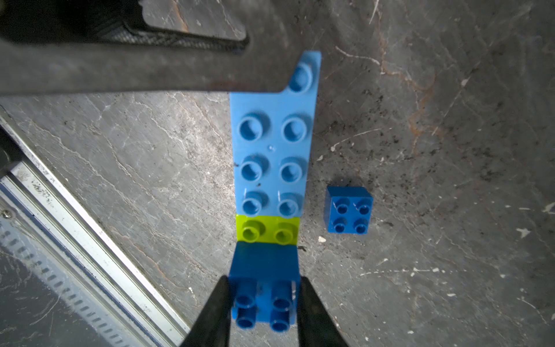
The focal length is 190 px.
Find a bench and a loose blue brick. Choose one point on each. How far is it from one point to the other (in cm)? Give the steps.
Bench: at (120, 150), depth ≈ 17.5 cm
Loose blue brick: at (350, 210), depth ≈ 15.3 cm
Gap in the image plane ≈ 20.3 cm
Depth gap = 17.5 − 15.3 = 2.2 cm
Straight-line distance = √(gap in the image plane² + depth gap²) = √(20.3² + 2.2²) = 20.4 cm
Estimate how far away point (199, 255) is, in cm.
20.8
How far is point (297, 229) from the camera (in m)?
0.100
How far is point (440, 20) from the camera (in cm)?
12.4
